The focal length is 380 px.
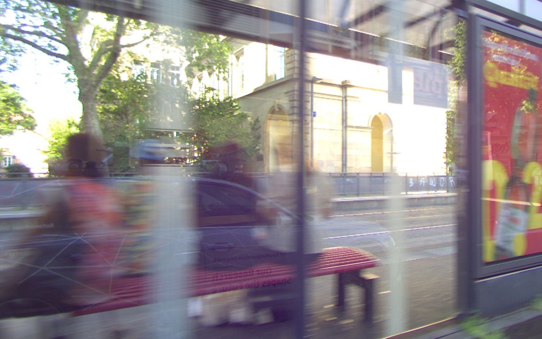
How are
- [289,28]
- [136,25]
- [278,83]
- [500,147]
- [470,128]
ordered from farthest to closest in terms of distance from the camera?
[278,83] > [500,147] > [470,128] > [289,28] > [136,25]

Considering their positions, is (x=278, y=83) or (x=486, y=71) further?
(x=278, y=83)

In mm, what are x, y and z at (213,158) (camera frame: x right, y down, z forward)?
(-338, -64, 2297)

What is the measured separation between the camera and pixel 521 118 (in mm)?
2949

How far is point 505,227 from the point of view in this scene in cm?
281

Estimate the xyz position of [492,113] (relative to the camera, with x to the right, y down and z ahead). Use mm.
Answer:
(1687, -408, 2755)

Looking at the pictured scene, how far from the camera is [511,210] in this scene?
286cm

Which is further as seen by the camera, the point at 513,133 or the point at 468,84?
the point at 513,133

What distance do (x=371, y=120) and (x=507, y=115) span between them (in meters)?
25.6

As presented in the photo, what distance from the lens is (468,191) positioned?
268 centimetres

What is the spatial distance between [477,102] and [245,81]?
24281 mm

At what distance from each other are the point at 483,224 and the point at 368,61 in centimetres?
222

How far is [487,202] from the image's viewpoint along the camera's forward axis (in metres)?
2.71

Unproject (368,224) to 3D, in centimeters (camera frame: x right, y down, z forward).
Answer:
(235, 126, 894)

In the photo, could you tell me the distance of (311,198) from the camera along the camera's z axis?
7.81ft

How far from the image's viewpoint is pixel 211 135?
2.15m

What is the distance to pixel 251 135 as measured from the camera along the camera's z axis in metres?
24.3

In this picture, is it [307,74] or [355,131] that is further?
[355,131]

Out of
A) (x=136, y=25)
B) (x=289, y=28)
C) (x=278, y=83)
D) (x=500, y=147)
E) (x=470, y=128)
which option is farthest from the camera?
(x=278, y=83)

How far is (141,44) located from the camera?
63.7 inches

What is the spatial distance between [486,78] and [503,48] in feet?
1.10

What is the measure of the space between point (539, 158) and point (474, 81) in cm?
107

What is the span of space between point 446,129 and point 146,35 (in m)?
2.10
